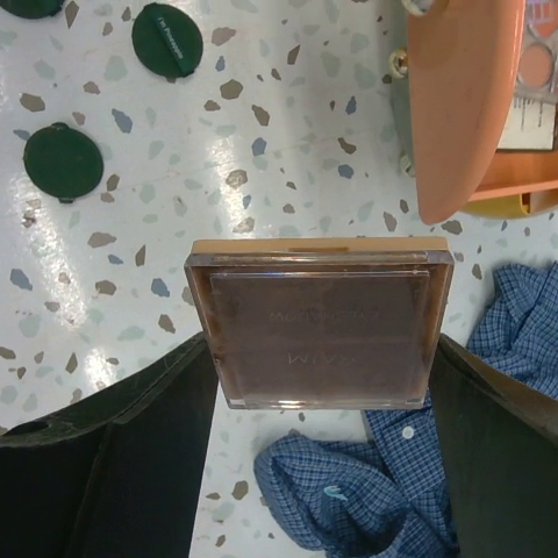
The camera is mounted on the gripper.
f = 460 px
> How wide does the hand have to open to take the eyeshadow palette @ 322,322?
65 mm.
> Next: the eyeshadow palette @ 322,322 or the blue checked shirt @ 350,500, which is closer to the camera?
The eyeshadow palette.
